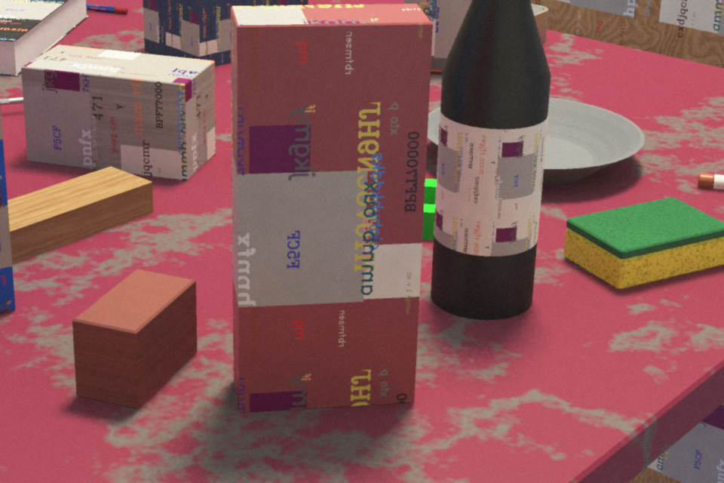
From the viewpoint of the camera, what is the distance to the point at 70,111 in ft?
3.345

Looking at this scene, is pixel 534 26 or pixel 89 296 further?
pixel 89 296

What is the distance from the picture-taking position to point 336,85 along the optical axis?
2.190ft

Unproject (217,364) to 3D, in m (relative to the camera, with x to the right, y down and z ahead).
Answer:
(-0.077, 0.065, 0.775)

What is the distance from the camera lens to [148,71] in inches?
39.93

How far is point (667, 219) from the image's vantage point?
90.9 centimetres

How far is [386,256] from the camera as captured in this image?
70.6 cm

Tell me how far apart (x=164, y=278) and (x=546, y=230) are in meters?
0.294

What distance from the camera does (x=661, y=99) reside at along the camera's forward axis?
4.009 feet

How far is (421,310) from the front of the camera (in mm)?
841

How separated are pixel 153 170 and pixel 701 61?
740mm

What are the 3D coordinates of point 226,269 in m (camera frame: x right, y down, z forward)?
(-0.082, 0.017, 0.886)

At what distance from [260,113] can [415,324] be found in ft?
0.448

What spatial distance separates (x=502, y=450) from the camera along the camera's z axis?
2.309 feet

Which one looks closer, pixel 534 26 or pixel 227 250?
pixel 534 26

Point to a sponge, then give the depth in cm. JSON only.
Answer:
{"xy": [645, 242], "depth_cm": 87.4}

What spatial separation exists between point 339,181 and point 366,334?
8.3cm

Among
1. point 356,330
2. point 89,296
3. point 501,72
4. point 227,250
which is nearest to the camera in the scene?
point 356,330
